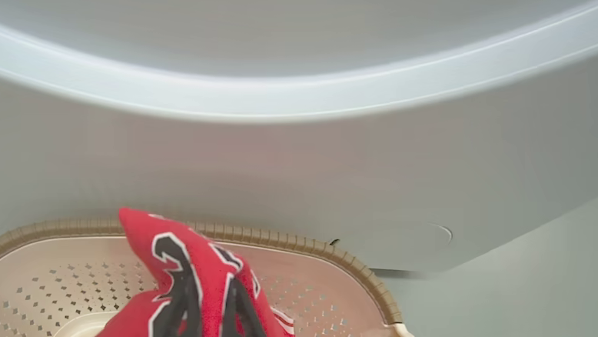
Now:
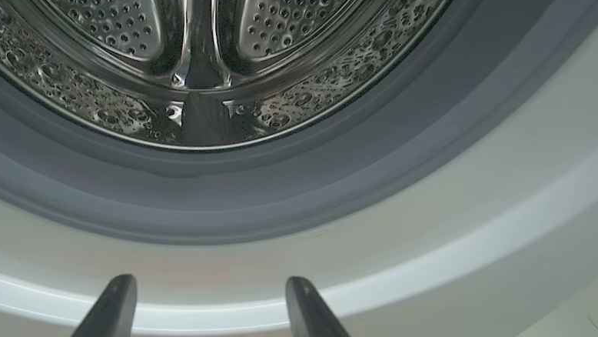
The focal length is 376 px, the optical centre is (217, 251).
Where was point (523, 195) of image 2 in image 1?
out of view
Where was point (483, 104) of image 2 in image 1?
out of view
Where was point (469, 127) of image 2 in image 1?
out of view
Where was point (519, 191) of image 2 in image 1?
out of view
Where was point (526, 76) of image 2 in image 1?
out of view
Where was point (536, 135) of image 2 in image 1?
out of view
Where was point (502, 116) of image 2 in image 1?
out of view
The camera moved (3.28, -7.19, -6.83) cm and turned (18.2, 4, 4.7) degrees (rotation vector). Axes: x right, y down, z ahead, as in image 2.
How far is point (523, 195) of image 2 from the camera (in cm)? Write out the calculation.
Match in image 1: out of view, so can't triangulate
Depth by eye ≈ 17.7 cm
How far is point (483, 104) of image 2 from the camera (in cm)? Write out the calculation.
Match in image 1: out of view, so can't triangulate
Depth by eye ≈ 13.9 cm
